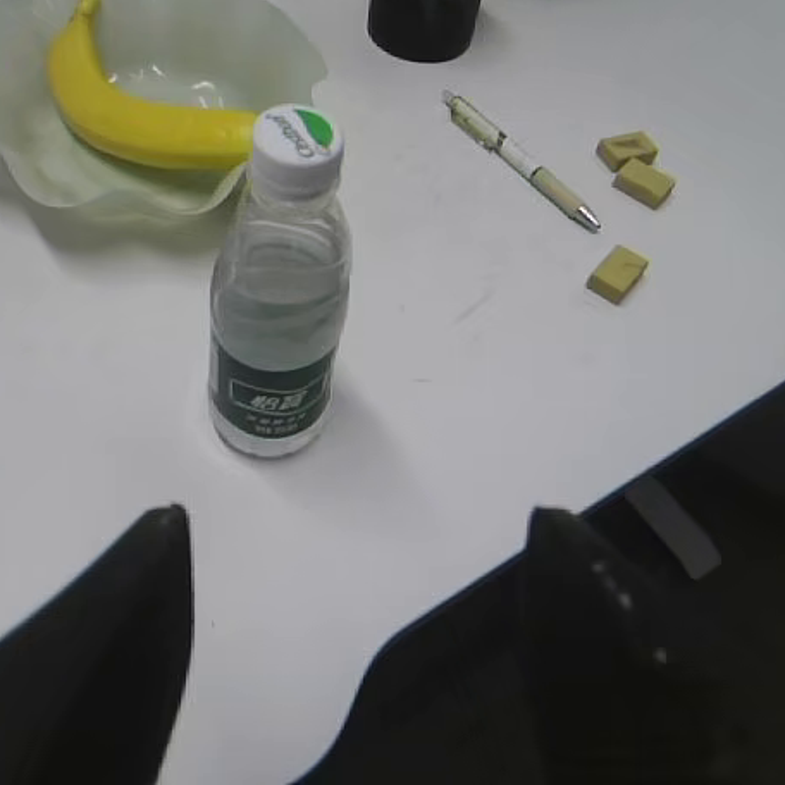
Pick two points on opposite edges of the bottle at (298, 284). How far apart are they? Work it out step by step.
Actual size ≈ 4.9 cm
Opposite edges: (216, 269), (346, 293)
Size in the image = √((346 - 216)² + (293 - 269)²) = 132 px
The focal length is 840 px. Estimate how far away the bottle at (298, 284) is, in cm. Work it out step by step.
Distance = focal length × actual size / size in the image = 840 × 4.9 / 132 = 31.2 cm
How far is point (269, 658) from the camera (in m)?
0.338
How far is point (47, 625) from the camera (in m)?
0.085
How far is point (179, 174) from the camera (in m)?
0.495
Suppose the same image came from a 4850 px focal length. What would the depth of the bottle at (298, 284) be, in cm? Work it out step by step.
Distance = focal length × actual size / size in the image = 4850 × 4.9 / 132 = 180.0 cm
